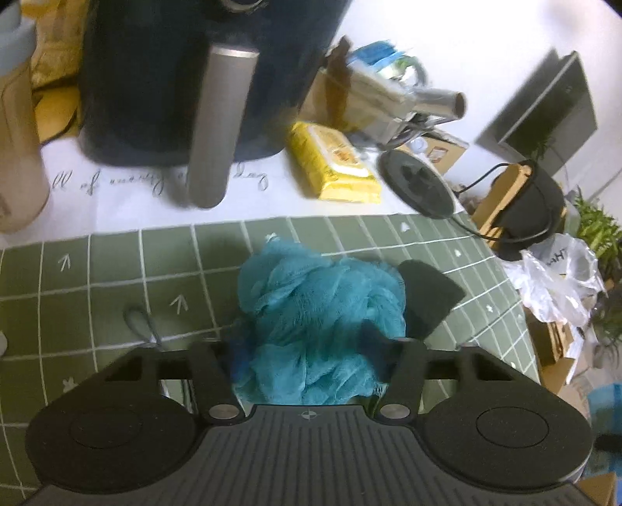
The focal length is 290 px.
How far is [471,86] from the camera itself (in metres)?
0.703

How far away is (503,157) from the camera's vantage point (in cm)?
110.8

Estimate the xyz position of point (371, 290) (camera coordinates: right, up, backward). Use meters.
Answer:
(0.034, -0.017, -0.152)

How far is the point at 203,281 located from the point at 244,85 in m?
0.150

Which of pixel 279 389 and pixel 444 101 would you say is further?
pixel 444 101

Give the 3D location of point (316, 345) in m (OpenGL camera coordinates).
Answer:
(0.004, -0.039, -0.129)

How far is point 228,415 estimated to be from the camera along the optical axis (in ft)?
0.193

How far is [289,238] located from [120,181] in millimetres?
181

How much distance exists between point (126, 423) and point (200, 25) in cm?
22.1

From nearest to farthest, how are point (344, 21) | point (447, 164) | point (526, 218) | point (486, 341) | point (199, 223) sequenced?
point (199, 223) < point (486, 341) < point (344, 21) < point (526, 218) < point (447, 164)

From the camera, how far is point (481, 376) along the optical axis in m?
0.074

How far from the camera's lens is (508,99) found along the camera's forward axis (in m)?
0.773

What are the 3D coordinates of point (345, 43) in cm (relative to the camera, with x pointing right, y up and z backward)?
(4.4, 26.1, -27.7)

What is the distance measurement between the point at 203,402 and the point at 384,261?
0.280 meters

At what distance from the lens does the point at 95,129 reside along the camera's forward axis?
0.637 feet

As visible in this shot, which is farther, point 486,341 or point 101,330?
point 486,341

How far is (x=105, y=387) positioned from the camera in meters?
0.060

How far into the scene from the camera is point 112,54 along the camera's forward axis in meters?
0.138

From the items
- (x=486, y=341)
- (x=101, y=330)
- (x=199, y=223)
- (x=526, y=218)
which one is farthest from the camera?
(x=526, y=218)

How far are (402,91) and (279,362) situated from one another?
0.312m

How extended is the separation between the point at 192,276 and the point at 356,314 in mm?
142

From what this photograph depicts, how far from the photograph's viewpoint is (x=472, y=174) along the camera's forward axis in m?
1.185

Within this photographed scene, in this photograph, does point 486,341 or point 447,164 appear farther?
point 447,164
